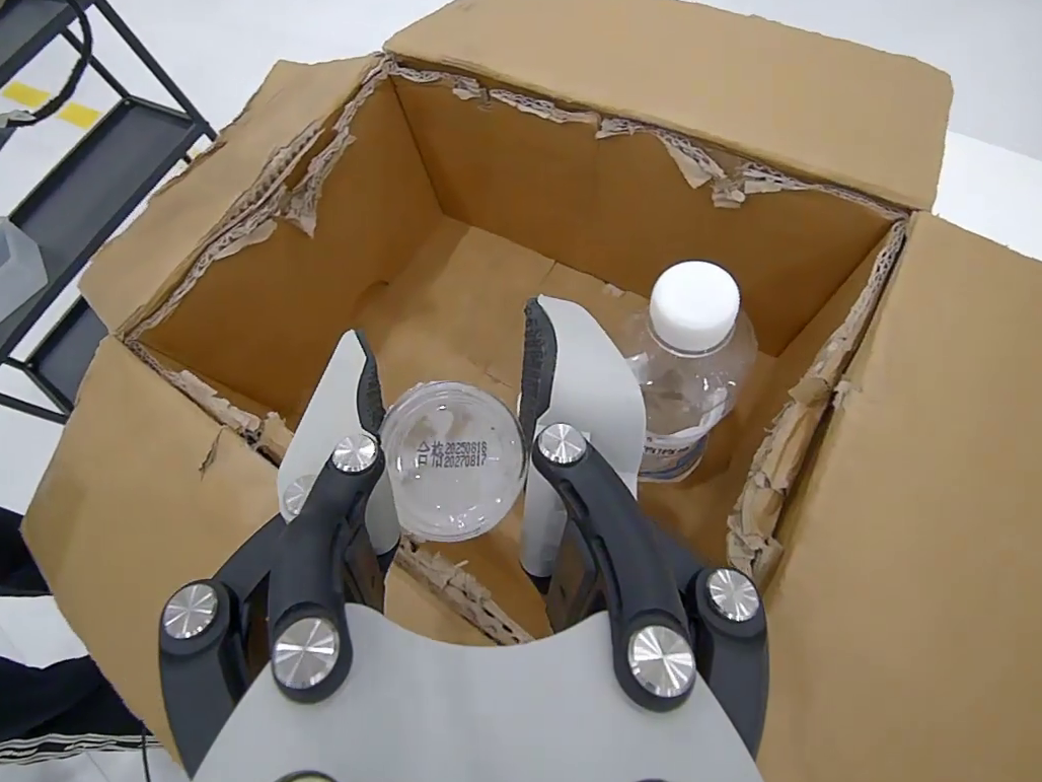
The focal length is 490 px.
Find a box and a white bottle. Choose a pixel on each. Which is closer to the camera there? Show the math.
Box: at (937, 475), depth ~ 15.7 cm
White bottle: at (688, 349), depth ~ 17.9 cm
Comparison: 15.7 < 17.9
Closer: box
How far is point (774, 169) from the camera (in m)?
0.229
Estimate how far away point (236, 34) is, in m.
1.894
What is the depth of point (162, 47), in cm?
194.5
